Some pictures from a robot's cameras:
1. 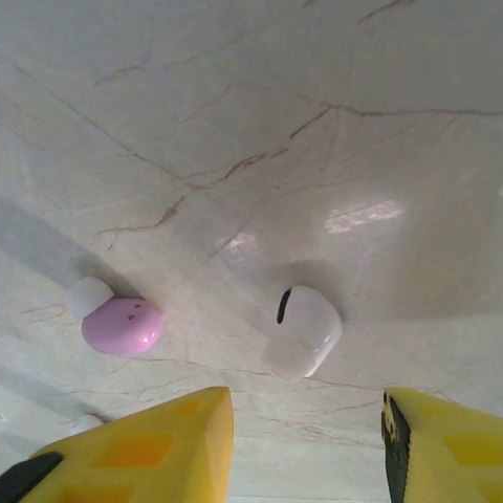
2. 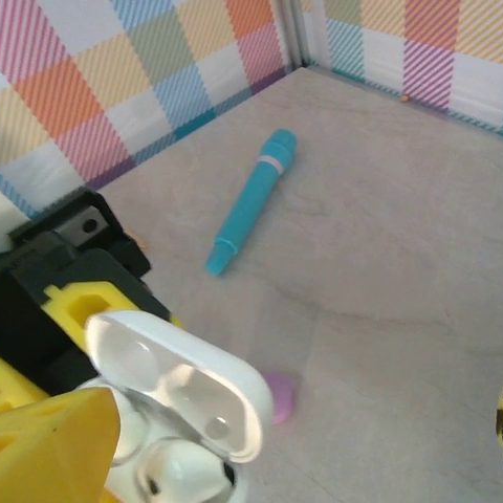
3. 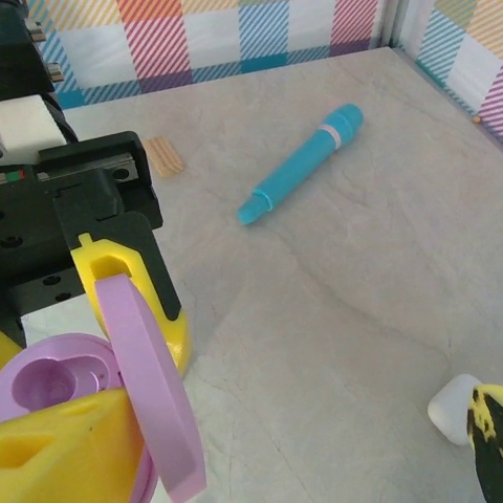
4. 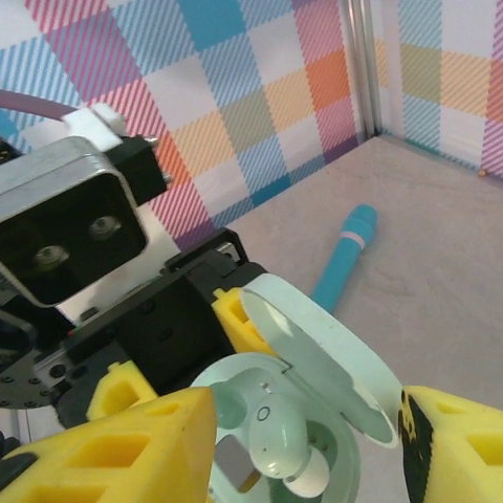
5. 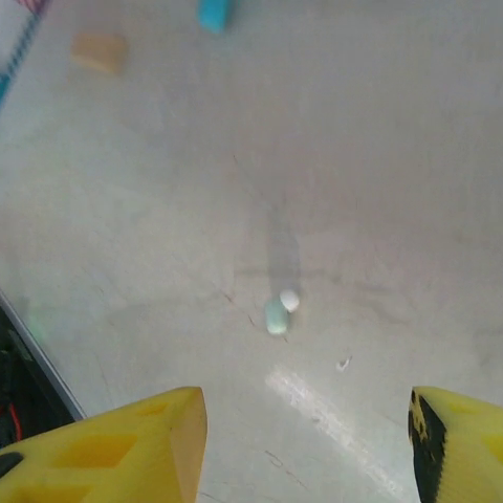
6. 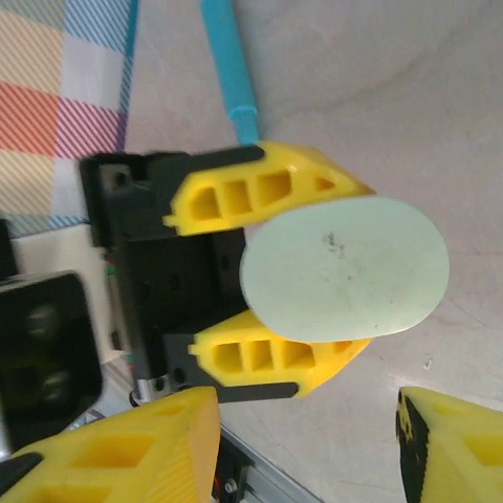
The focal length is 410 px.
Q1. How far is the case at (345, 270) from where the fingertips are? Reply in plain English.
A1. The gap is 38 mm.

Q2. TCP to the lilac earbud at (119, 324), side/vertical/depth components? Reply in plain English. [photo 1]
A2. 49 mm to the left, 7 mm up and 21 mm forward from the fingertips.

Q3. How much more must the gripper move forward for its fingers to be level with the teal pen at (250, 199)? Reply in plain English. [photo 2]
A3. I'd say 421 mm.

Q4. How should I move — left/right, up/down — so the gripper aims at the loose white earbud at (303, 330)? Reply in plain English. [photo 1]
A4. Move 1 mm to the left and 10 mm up to align with the loose white earbud at (303, 330).

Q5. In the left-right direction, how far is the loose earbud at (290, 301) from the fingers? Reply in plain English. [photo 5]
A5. 8 mm to the left, approximately.

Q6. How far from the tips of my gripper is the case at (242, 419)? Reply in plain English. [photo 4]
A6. Roughly 38 mm.

